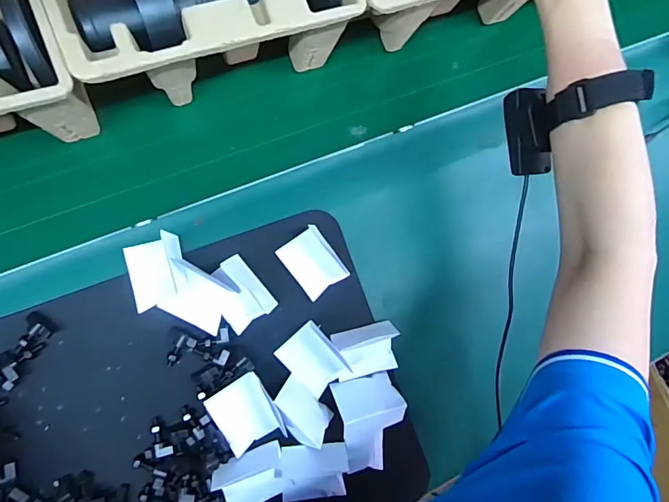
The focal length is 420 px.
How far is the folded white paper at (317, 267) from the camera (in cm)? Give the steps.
Edge pixels: (294, 237), (331, 285)
True span ≈ 5.8 cm
Span in the image = √((331 - 294)² + (285 - 237)²) = 61 px
Depth = focal length · true span / span in the image = 420 · 5.8 / 61 = 39.9 cm
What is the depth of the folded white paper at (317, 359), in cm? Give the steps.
Edge pixels: (305, 324), (351, 376)
True span ≈ 6.5 cm
Span in the image = √((351 - 305)² + (376 - 324)²) = 69 px
Depth = focal length · true span / span in the image = 420 · 6.5 / 69 = 39.6 cm
